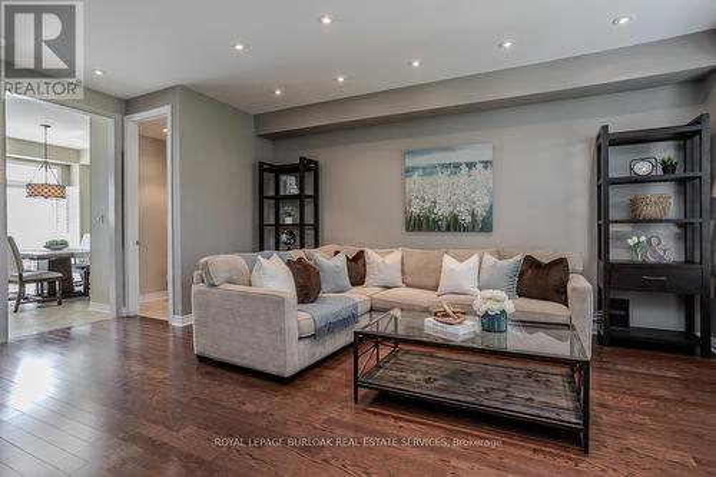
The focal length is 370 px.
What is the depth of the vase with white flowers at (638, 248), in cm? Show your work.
Edge pixels: (637, 235), (637, 261)
Actual size ≈ 24.0 cm
Size in pixels = 261 − 235 = 26 px
Depth = focal length × actual size / size in pixels = 370 × 24.0 / 26 = 341.5 cm
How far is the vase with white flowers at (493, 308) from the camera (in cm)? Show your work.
Edge pixels: (493, 289), (493, 332)
Actual size ≈ 27.1 cm
Size in pixels = 332 − 289 = 43 px
Depth = focal length × actual size / size in pixels = 370 × 27.1 / 43 = 233.2 cm
